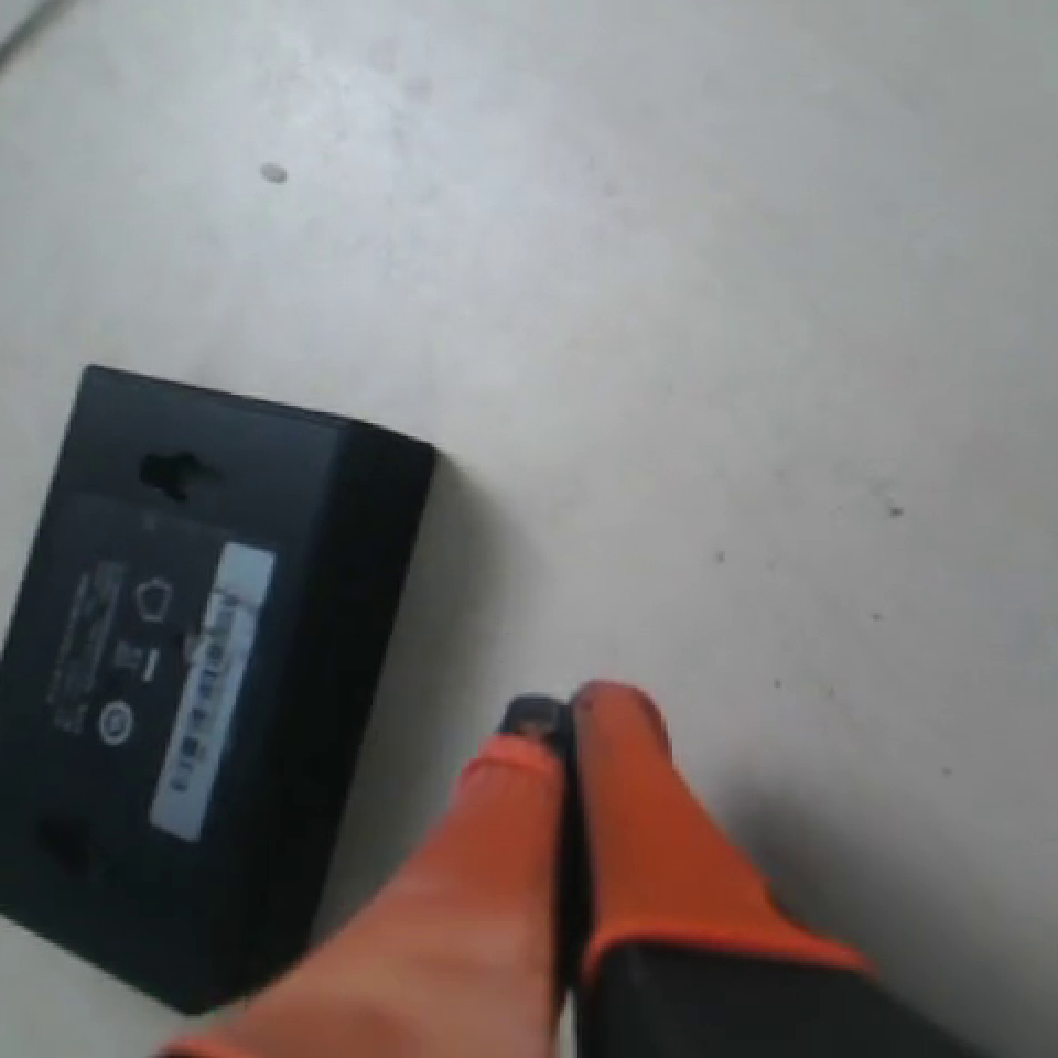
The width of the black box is 56 millimetres.
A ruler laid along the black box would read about 80 millimetres.
